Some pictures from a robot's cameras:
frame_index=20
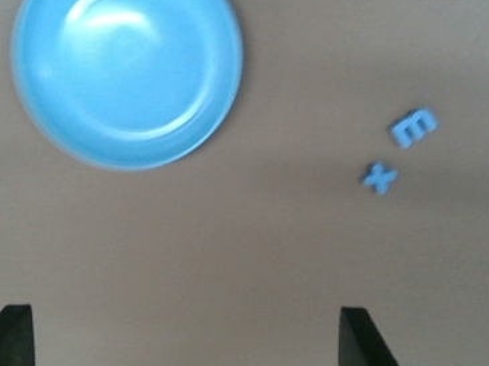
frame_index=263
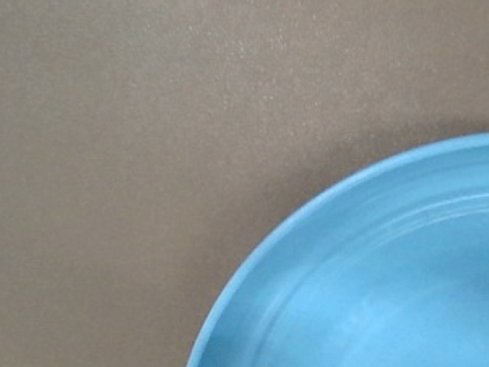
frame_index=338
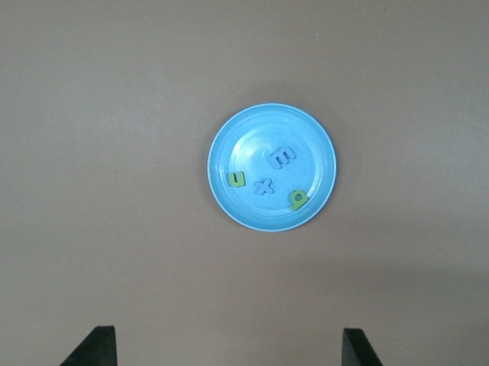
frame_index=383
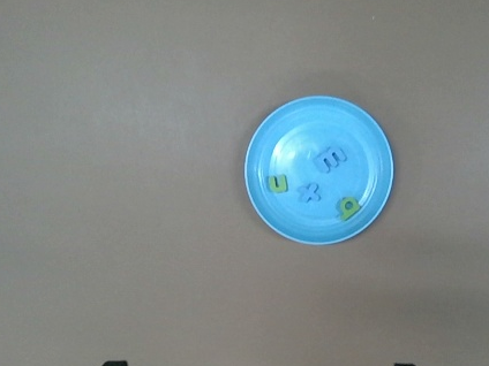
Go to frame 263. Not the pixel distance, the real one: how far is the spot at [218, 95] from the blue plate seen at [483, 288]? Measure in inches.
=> Around 3.9 inches
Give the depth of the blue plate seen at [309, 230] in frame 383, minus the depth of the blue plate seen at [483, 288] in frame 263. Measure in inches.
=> 17.4 inches
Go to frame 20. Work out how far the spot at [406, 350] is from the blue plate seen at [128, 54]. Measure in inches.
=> Around 16.3 inches
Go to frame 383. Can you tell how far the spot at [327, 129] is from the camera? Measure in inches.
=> Around 24.0 inches
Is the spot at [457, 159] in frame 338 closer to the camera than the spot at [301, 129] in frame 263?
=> No
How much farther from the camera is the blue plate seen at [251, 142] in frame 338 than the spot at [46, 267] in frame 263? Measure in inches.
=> 15.5 inches
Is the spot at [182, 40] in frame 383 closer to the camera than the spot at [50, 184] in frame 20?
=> No
